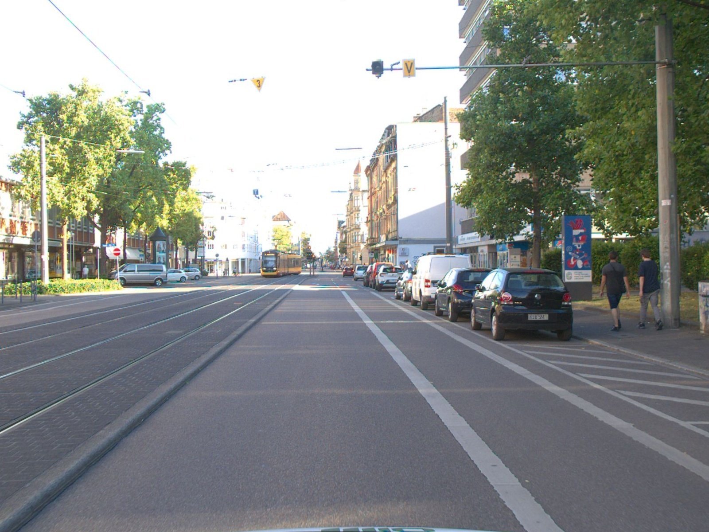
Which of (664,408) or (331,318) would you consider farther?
(331,318)

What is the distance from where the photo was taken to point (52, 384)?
9.70 meters

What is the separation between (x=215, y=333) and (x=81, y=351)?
366cm

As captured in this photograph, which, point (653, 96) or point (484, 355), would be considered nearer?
point (484, 355)

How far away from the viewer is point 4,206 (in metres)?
54.2

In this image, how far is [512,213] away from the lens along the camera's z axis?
30286 mm

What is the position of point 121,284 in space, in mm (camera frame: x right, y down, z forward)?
(-17406, 1310, 53098)

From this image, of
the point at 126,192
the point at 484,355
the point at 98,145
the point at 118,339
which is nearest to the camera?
the point at 484,355

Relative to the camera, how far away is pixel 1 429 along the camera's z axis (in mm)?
6963

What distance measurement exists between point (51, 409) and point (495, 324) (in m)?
9.97

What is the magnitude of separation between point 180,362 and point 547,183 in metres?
25.6

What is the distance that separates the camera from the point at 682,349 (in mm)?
13018

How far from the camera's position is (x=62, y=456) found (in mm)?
5868

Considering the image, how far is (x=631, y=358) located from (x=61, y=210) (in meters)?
50.6

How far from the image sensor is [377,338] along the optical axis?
15.6 metres

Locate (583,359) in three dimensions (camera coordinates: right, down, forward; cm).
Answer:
(387, 150, 1217)

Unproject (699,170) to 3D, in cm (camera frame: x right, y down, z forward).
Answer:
(790, -207, 1651)

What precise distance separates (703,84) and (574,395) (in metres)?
11.5

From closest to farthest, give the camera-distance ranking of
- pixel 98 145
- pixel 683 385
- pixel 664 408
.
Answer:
pixel 664 408, pixel 683 385, pixel 98 145

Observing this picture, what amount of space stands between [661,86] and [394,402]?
38.1 feet

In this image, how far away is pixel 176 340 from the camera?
15113 millimetres

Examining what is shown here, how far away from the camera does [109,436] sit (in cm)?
649

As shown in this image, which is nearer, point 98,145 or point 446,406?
point 446,406
